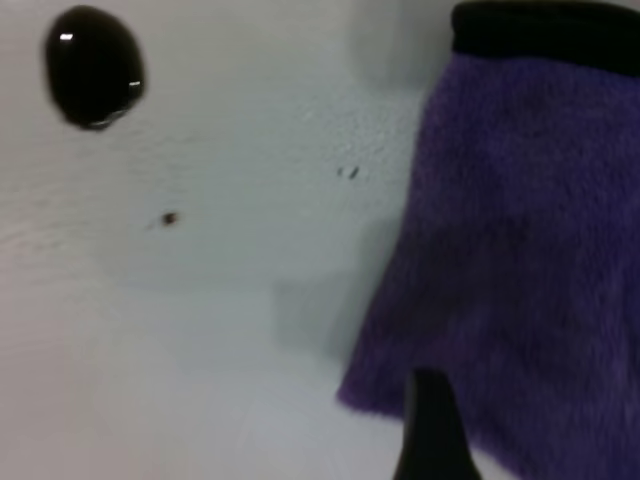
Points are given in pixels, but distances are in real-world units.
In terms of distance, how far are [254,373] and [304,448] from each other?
29 millimetres

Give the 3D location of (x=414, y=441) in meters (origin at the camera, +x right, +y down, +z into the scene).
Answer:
(0.016, 0.031, 0.096)

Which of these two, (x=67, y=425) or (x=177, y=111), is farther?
(x=67, y=425)

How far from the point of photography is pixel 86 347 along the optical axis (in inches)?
7.60

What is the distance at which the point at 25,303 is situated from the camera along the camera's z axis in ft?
0.629

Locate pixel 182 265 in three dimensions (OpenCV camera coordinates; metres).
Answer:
(-0.040, 0.006, 0.185)

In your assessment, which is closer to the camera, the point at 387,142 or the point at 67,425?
the point at 387,142

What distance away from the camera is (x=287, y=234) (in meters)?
0.180

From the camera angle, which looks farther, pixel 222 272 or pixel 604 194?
pixel 222 272

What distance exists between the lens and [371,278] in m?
0.180

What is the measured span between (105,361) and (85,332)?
0.036ft

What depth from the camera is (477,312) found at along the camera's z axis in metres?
0.174

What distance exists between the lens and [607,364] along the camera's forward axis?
6.62 inches

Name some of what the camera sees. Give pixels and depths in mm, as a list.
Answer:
- rag [520, 250]: 170 mm
- stain [95, 64]: 175 mm

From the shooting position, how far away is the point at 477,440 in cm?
18.0

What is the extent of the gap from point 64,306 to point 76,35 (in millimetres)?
81

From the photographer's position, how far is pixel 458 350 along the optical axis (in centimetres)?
17.5

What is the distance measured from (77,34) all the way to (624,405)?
0.606 feet
